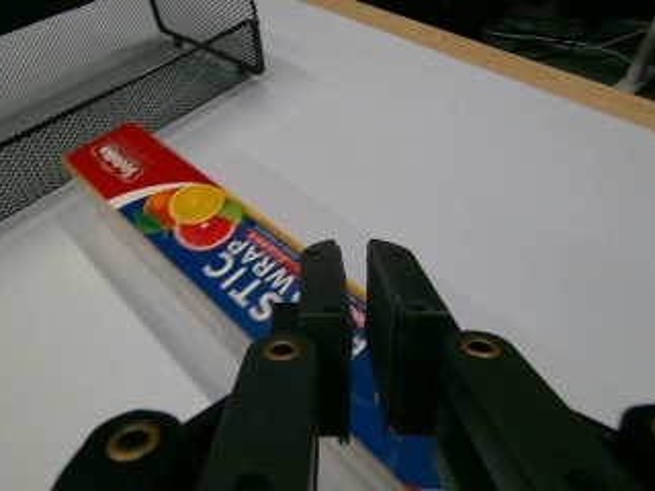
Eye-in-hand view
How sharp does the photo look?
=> Slightly soft and grainy
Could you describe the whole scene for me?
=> A long red and blue box with citrus fruit printed on it lies diagonally across a white surface, partly hidden by a black gripper in the foreground. A black wire mesh container sits at the upper left. The surface has a wood-coloured edge, and some cables are visible in the dark area beyond it.
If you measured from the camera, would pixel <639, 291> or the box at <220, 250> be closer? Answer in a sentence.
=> Between the box at <220, 250> and pixel <639, 291>, the nearer to the camera turns out to be the box at <220, 250>.
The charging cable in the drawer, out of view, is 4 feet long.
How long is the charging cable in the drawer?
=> The charging cable in the drawer is 4 feet long.
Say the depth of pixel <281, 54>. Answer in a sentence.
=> Looking through the camera, pixel <281, 54> is about 17.9 inches away.
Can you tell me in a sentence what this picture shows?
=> A black two-fingered gripper is held over a colourful box of plastic wrap lying on a white surface, with a black mesh container nearby.
